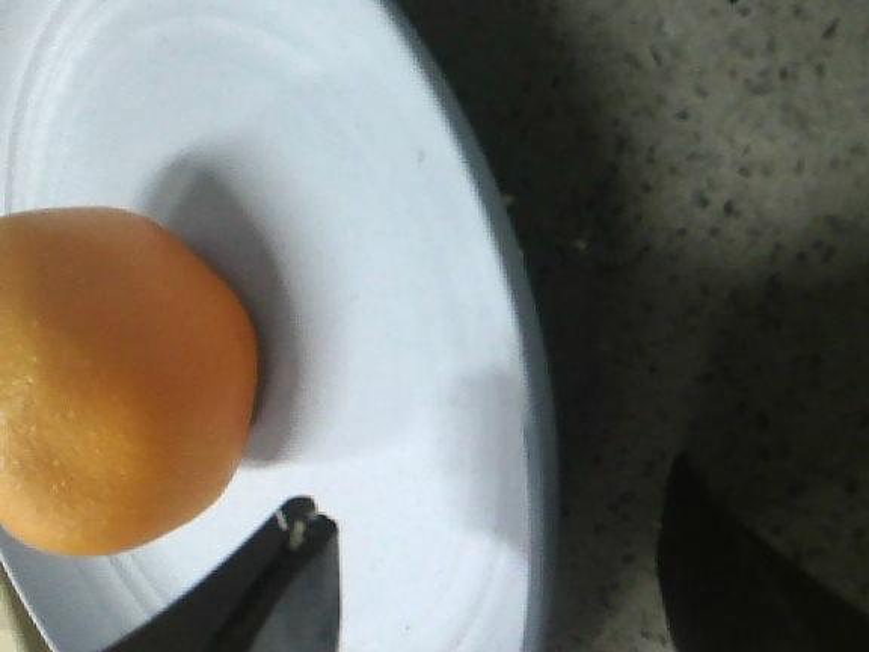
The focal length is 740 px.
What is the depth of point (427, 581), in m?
0.17
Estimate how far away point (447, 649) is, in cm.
16.0
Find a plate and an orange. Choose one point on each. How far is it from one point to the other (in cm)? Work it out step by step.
Plate: pixel (293, 135), depth ≈ 15.7 cm
Orange: pixel (128, 350), depth ≈ 14.3 cm
Gap in the image plane ≈ 5.3 cm
Depth gap = 15.7 − 14.3 = 1.4 cm
Total distance = √(gap in the image plane² + depth gap²) = √(5.3² + 1.4²) = 5.5 cm
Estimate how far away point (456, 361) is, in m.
0.14
